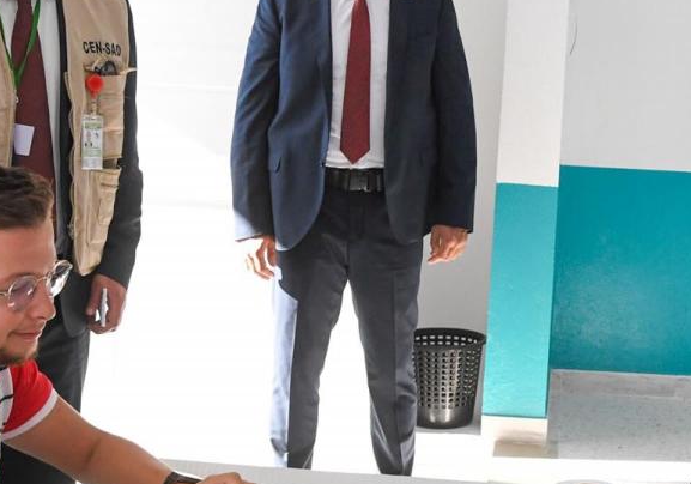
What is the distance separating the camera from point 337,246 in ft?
12.3

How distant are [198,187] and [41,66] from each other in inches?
90.7

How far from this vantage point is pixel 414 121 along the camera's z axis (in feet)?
12.3

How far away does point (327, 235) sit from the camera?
374cm

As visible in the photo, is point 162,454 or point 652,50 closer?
point 162,454

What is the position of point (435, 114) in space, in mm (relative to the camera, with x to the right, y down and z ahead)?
(252, -357, 3839)

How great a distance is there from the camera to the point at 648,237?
5412 mm

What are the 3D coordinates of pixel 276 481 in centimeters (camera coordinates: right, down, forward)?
(-10, 35, 205)

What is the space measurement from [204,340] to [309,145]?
5.64ft

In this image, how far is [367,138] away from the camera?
372 cm

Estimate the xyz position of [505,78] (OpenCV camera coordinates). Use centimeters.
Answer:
(54, -55, 457)

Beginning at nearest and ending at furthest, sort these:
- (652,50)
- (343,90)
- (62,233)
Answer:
1. (62,233)
2. (343,90)
3. (652,50)

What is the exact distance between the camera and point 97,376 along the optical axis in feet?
16.7

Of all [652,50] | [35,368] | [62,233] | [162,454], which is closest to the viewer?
[35,368]

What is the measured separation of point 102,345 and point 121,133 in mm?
2250

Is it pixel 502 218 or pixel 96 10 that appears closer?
pixel 96 10

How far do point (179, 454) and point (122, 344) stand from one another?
804 millimetres

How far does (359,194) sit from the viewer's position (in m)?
3.74

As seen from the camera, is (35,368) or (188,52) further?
(188,52)

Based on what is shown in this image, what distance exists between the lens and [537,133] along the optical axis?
461 centimetres

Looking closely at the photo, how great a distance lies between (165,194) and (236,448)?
102cm

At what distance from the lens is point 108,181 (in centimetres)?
291

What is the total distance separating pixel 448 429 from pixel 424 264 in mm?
737
